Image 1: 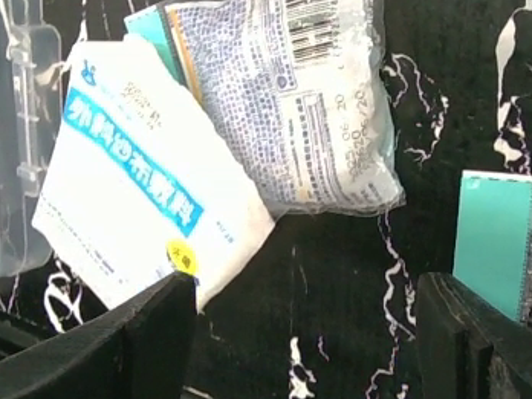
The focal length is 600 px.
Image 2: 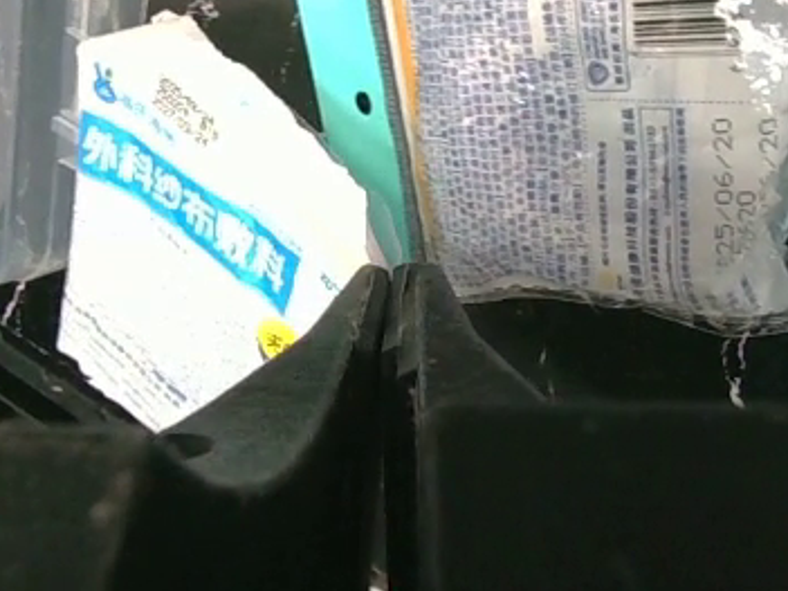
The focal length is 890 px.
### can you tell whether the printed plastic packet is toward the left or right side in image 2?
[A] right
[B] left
[A] right

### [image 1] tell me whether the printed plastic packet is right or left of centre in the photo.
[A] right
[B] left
[B] left

